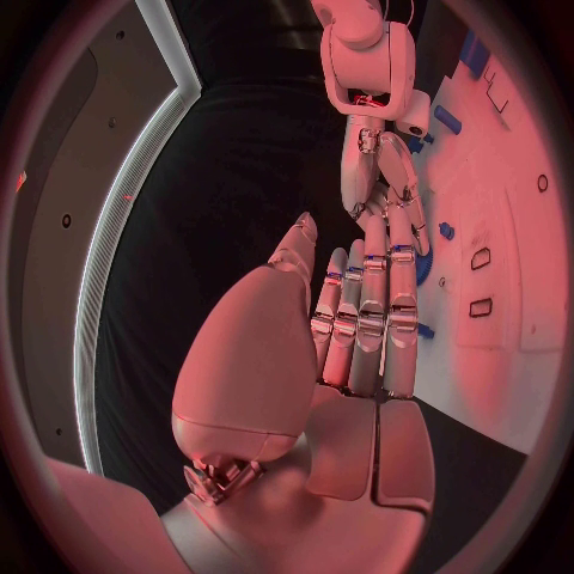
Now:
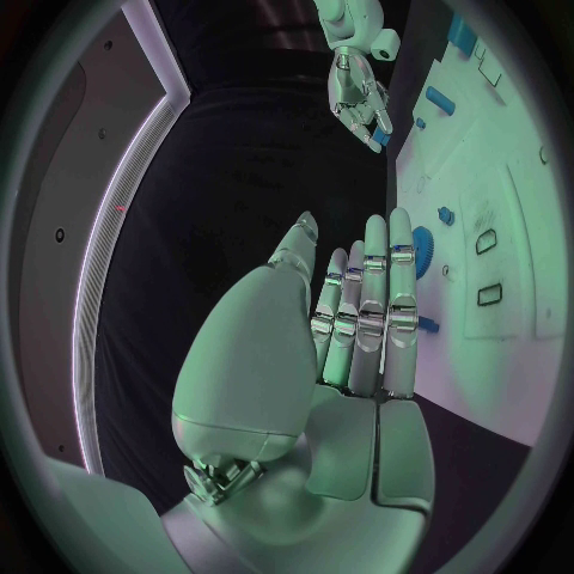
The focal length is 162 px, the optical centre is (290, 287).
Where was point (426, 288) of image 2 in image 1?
[424, 297]
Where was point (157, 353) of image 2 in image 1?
[159, 342]
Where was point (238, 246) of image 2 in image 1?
[244, 242]
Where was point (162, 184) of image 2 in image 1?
[169, 176]
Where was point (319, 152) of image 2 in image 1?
[327, 154]
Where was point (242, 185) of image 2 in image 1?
[249, 182]
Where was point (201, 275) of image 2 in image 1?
[206, 268]
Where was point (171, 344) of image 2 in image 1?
[173, 335]
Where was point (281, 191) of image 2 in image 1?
[288, 191]
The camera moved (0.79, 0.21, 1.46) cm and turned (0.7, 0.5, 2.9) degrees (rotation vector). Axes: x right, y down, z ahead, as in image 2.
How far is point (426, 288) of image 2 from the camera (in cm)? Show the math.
Same point in image 1: (424, 297)
Lens distortion: too large to triangulate
Estimated depth: about 16.4 cm
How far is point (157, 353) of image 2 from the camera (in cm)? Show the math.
Same point in image 1: (159, 342)
Lens distortion: too large to triangulate
Estimated depth: about 70.2 cm
